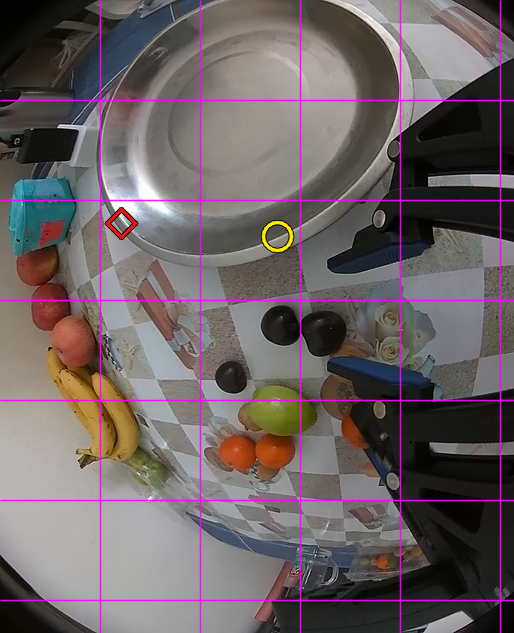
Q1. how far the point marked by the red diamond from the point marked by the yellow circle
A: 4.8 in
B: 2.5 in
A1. A

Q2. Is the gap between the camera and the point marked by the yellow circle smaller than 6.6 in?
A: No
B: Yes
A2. B

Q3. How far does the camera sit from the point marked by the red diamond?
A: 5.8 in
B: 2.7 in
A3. A

